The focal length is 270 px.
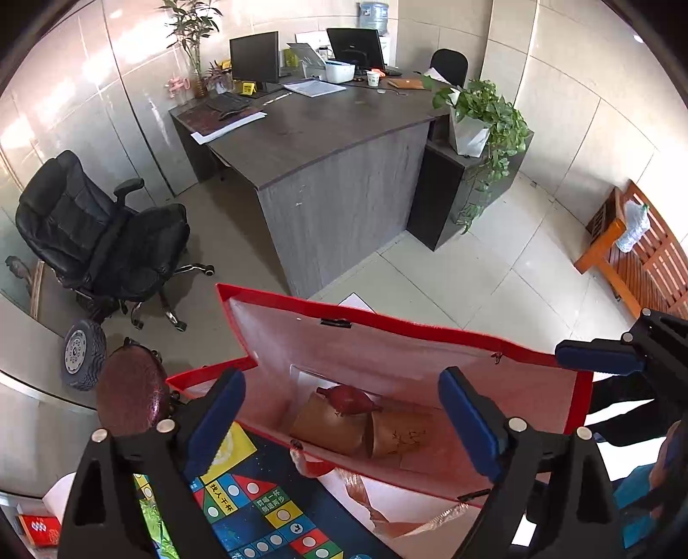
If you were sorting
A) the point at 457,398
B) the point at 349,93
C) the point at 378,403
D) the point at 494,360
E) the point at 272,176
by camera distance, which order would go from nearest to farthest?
the point at 457,398 → the point at 494,360 → the point at 378,403 → the point at 272,176 → the point at 349,93

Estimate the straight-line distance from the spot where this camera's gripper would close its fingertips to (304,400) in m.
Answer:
0.29

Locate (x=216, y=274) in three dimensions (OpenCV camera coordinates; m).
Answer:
(-0.717, -0.141, 1.431)

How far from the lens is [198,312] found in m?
1.31

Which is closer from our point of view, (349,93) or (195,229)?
(349,93)

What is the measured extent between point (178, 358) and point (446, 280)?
149.5 cm

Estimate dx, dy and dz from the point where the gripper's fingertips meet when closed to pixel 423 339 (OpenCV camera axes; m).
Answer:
(0.050, -0.011, 0.019)

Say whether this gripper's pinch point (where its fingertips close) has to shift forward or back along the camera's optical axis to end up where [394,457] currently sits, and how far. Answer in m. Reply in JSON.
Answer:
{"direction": "forward", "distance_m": 0.180}

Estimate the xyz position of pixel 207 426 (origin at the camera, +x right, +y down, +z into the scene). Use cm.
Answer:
(-4.4, 4.3, 7.4)

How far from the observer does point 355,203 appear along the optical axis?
100.6 cm

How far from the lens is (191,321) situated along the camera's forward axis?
128.9 cm

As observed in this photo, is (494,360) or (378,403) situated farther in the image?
(378,403)

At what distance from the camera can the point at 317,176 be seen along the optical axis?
2.507 ft

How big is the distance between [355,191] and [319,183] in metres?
0.21

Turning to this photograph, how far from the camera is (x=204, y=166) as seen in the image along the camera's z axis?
177.2cm

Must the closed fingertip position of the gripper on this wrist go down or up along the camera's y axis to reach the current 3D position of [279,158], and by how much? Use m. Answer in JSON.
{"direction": "up", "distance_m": 0.462}

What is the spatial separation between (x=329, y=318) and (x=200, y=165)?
2.24 m

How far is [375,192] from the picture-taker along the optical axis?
103.6cm

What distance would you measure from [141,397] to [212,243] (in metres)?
1.22

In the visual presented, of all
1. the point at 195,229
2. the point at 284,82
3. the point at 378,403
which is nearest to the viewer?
the point at 378,403

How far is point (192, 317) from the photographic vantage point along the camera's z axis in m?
1.30

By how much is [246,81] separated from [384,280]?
1.42m

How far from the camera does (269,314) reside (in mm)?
172

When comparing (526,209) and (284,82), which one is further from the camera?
(526,209)

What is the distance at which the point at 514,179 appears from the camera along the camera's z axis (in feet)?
6.12

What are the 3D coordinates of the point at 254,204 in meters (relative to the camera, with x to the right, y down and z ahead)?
(-0.590, -0.654, 1.697)

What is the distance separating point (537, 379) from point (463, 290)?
130.1 cm
